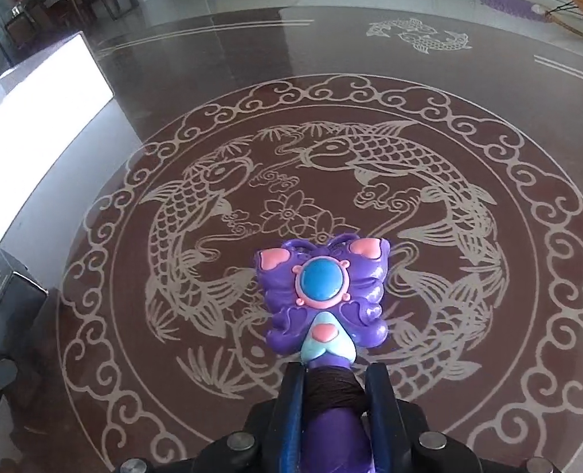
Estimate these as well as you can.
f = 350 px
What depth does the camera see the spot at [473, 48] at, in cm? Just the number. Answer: 30.1
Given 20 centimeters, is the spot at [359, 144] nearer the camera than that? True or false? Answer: False.
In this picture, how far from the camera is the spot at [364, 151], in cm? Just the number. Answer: 23.4
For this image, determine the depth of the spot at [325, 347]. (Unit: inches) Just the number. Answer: 4.8
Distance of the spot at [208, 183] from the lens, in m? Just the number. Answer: 0.249
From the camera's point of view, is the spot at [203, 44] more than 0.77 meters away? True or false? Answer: False.
